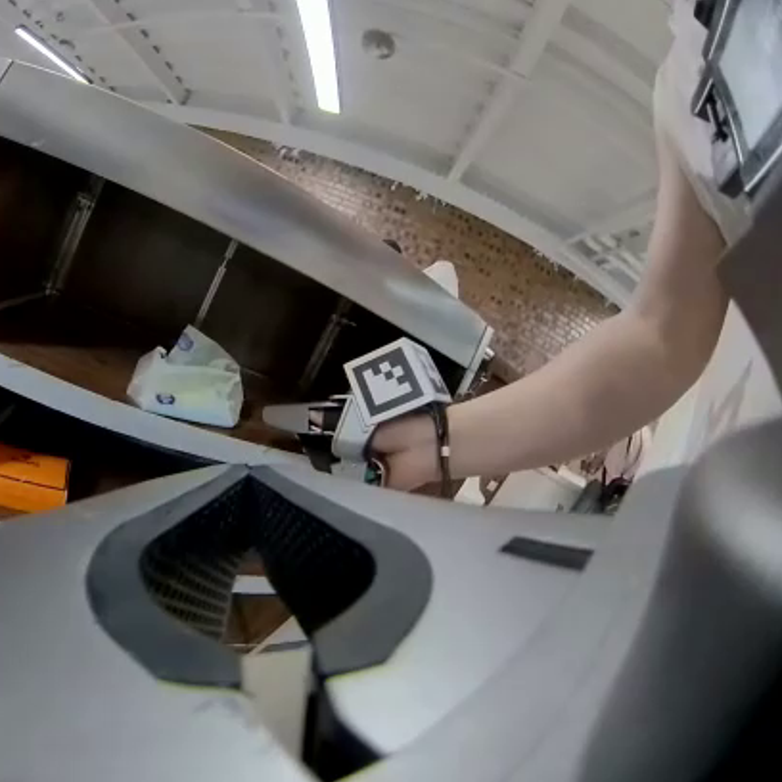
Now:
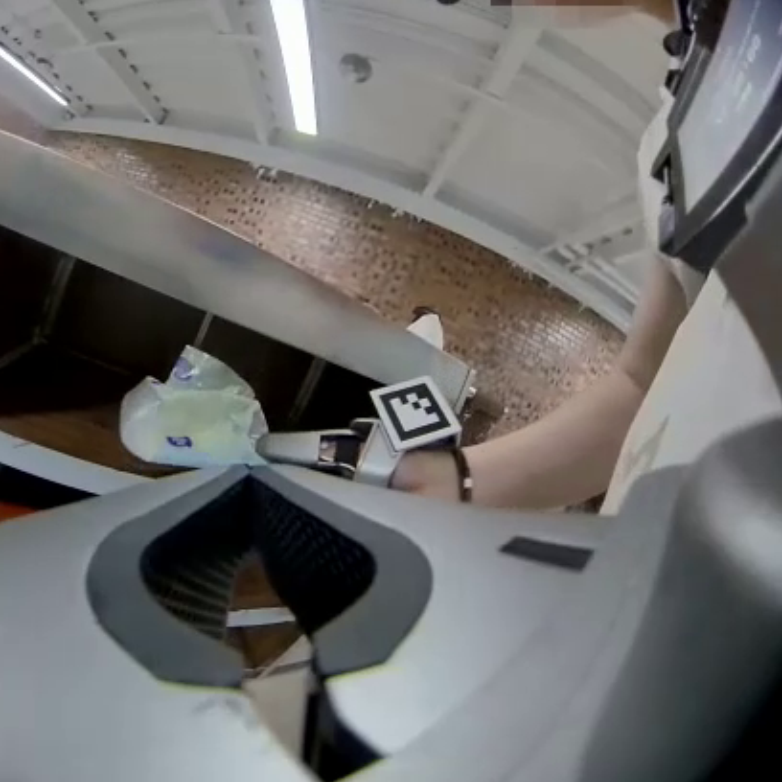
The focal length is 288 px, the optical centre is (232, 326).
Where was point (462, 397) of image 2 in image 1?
[478, 357]
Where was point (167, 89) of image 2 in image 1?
[190, 69]
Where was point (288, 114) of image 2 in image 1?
[311, 92]
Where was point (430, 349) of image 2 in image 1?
[444, 296]
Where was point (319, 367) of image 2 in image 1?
[332, 333]
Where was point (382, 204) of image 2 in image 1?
[406, 186]
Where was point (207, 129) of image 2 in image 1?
[229, 109]
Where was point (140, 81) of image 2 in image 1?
[163, 61]
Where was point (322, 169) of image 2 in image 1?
[345, 150]
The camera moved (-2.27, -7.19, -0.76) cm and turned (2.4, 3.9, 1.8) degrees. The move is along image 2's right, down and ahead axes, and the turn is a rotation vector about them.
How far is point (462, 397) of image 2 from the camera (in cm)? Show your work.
Same point in image 1: (478, 357)
Lens distortion: too large to triangulate
Depth: about 42.9 cm
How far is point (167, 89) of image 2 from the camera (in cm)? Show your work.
Same point in image 1: (190, 69)
Lens distortion: too large to triangulate
Depth: about 232.2 cm
